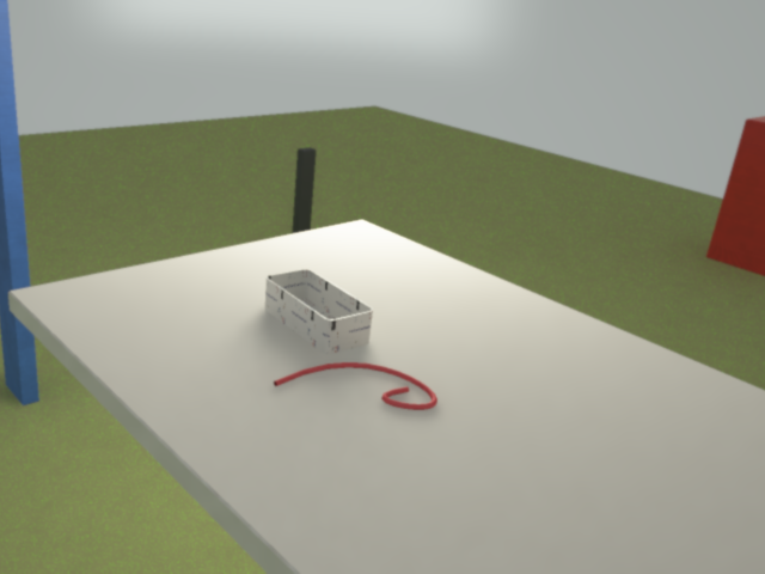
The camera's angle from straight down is 67 degrees.
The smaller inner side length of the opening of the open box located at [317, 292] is 6.5 centimeters.
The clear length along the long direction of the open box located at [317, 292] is 14.2 centimeters.
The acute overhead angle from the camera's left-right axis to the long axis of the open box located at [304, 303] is 51 degrees.
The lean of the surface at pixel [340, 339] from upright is 0 degrees.
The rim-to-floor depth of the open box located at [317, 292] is 4.2 centimeters.
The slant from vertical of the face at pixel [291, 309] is 0 degrees.
